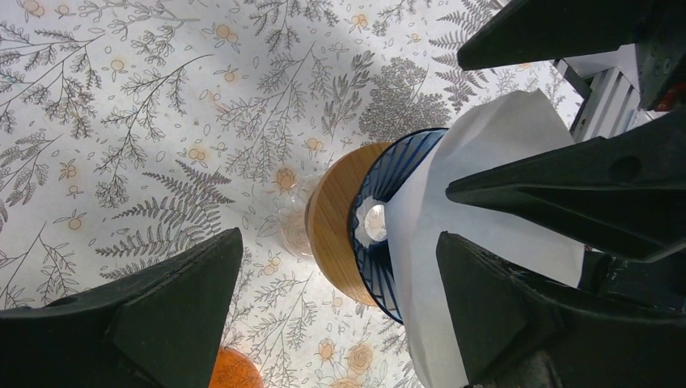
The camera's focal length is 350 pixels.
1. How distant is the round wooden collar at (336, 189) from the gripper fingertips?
0.055 metres
